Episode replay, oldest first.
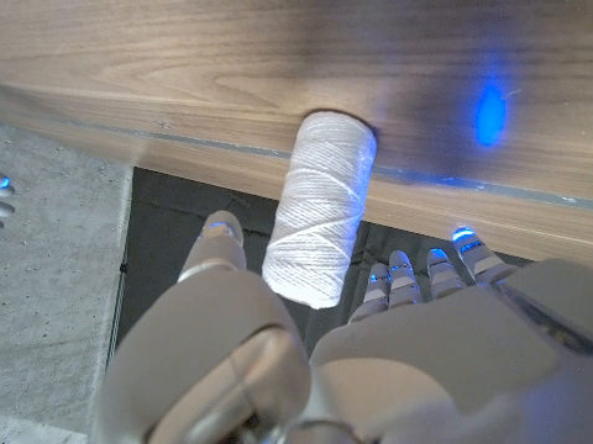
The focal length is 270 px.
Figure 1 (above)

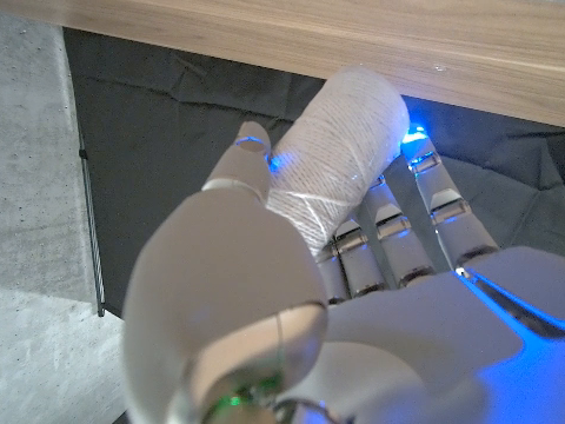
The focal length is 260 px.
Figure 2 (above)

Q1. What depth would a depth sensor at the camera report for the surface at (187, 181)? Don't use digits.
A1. Seventy-five centimetres

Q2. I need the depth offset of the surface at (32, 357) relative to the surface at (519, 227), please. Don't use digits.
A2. Fifty centimetres

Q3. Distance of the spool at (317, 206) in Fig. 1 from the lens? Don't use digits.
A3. Fourteen centimetres

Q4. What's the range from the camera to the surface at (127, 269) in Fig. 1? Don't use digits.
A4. Ninety-five centimetres

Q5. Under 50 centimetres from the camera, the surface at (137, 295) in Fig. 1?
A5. No

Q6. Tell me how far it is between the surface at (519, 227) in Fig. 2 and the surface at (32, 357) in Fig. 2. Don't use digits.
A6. One hundred forty-three centimetres

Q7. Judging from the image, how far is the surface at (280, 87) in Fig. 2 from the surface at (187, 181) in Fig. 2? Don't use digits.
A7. Thirty-five centimetres

